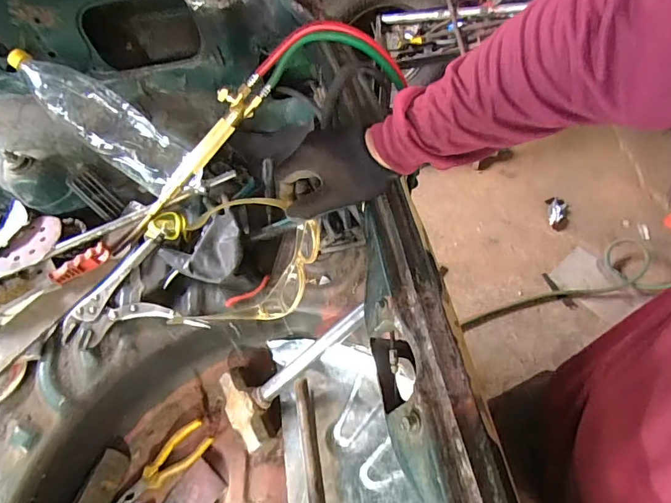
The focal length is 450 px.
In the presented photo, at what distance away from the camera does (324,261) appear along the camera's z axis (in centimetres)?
73.0

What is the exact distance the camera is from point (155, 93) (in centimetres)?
83.1

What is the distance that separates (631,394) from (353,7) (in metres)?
1.79

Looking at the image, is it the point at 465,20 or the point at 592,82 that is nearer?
the point at 592,82

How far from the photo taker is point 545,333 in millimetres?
1501

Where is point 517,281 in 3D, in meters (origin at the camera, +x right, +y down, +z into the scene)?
(0.659, 0.104, 1.617)

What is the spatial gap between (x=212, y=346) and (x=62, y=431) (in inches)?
9.14

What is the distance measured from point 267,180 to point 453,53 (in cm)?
103.9

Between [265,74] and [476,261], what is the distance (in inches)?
47.28

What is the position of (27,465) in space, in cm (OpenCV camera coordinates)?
(-40.6, 28.1, 61.0)

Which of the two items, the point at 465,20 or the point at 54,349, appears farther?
the point at 465,20

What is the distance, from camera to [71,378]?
67.7 centimetres

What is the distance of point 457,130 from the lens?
42.2 cm

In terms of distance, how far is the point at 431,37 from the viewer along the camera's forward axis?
5.011ft

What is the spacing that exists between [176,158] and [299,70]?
0.34 m

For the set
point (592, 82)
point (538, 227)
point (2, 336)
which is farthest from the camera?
point (538, 227)

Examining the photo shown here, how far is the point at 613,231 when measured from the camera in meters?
1.78

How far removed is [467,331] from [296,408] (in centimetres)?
93.0

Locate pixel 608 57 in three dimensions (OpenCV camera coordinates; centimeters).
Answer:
(20.6, -14.7, 32.6)

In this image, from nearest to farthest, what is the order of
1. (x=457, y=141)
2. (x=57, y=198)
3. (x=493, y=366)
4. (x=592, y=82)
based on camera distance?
(x=592, y=82), (x=457, y=141), (x=57, y=198), (x=493, y=366)

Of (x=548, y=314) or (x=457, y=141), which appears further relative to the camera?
(x=548, y=314)

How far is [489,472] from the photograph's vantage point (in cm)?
34.9

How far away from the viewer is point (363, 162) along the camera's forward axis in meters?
0.46
